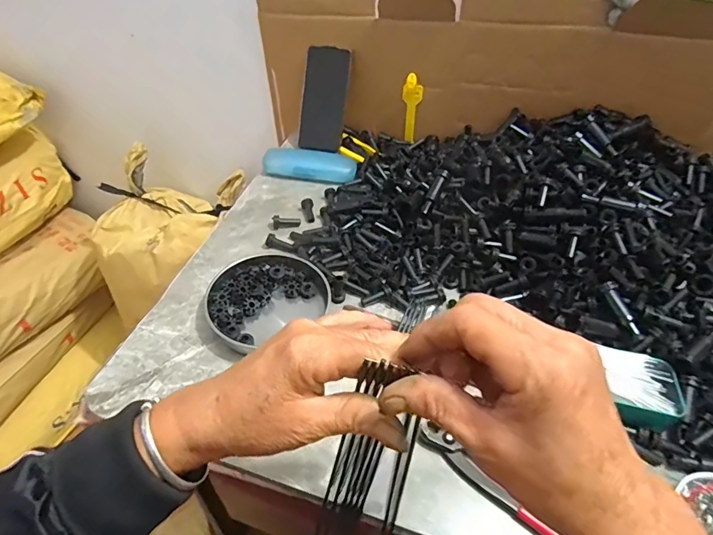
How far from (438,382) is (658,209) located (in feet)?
1.806

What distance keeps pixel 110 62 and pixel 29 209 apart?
474 mm

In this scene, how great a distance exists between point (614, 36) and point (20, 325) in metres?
1.281

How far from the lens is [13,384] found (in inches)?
41.49

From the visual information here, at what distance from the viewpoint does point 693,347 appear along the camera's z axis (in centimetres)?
47.5

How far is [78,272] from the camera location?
1.112m

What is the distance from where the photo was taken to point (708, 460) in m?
0.433

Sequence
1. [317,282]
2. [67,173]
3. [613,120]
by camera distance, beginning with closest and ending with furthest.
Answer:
[317,282]
[613,120]
[67,173]

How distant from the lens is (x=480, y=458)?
19.9cm

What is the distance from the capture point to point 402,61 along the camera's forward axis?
2.464ft

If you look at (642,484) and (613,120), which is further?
(613,120)

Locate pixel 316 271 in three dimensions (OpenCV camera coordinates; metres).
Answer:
(-0.051, 0.005, 0.550)

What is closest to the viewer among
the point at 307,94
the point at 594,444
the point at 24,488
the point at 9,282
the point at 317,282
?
the point at 594,444

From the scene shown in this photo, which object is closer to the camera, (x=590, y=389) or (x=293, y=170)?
(x=590, y=389)

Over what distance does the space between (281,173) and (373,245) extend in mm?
236

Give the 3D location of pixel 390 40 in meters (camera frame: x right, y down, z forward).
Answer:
(0.054, -0.368, 0.726)

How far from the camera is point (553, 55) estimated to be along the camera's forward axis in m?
0.664

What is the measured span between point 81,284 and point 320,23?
88.2 centimetres

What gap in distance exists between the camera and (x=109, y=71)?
1226 millimetres

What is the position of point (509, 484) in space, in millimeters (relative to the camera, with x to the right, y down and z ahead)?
(65, 92, 192)

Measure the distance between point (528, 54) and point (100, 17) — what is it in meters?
1.124

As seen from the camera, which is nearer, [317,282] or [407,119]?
[317,282]

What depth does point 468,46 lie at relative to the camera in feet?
2.306
